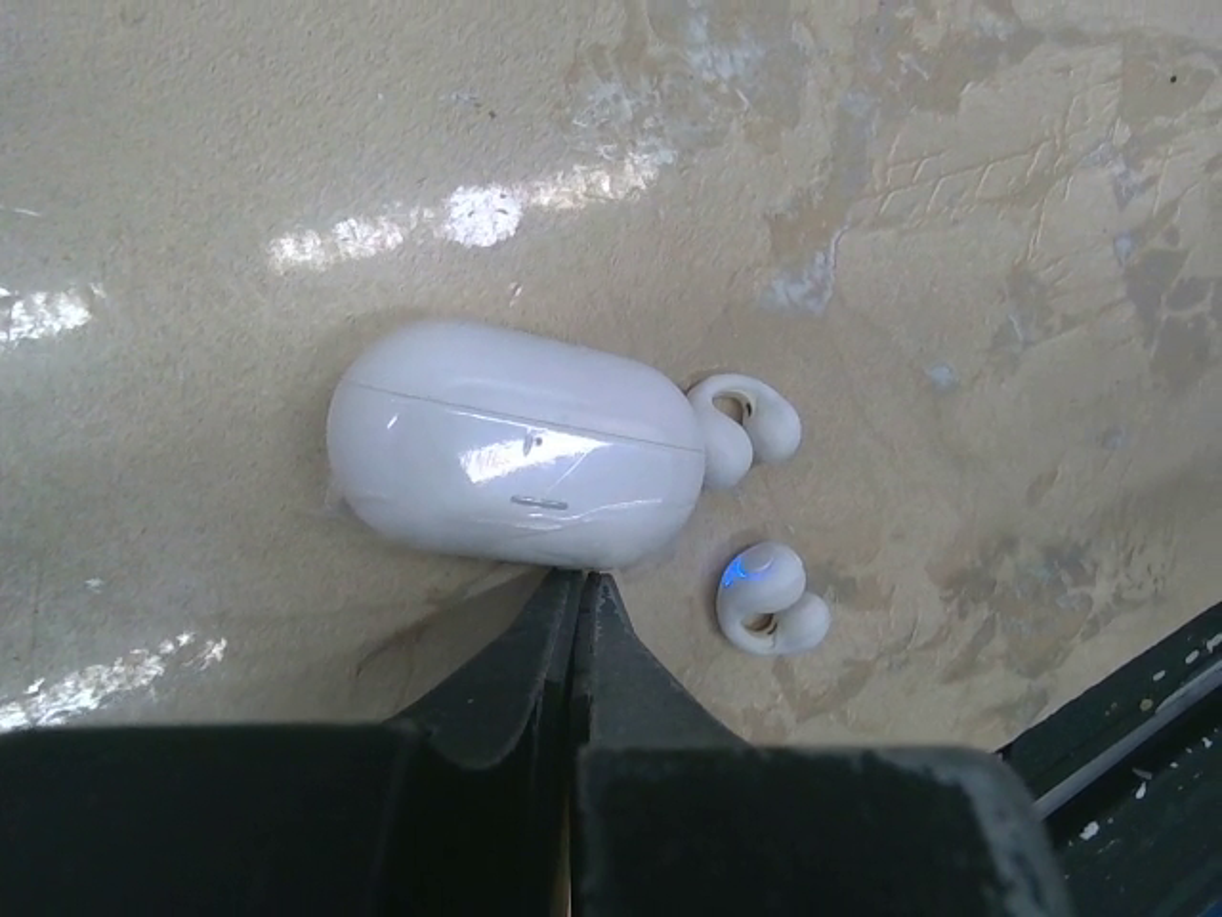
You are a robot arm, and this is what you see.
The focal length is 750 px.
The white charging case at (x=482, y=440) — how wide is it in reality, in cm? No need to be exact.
Somewhere near 4 cm.
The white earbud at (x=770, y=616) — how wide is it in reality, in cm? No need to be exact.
Somewhere near 2 cm.
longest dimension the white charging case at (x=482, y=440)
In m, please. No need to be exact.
Roughly 0.06 m.
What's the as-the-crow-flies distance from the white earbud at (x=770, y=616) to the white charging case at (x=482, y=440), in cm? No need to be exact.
Approximately 9 cm.
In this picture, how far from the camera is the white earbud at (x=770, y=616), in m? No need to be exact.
Maybe 0.17 m.
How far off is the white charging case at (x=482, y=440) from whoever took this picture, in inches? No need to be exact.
Looks like 5 in.
